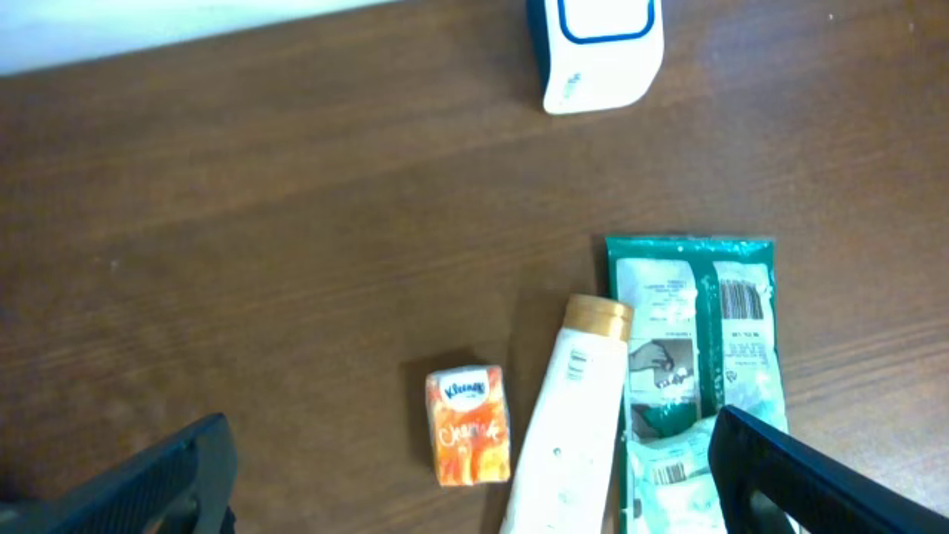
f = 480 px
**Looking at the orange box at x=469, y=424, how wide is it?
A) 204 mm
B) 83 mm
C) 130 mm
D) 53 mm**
D)

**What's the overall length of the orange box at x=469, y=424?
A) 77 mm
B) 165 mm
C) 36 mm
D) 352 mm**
A)

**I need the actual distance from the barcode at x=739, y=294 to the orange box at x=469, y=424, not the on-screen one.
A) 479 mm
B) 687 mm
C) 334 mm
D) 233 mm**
D)

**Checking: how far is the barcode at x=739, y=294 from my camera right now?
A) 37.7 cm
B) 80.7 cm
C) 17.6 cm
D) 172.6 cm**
A)

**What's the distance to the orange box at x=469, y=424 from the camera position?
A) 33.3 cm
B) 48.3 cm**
A)

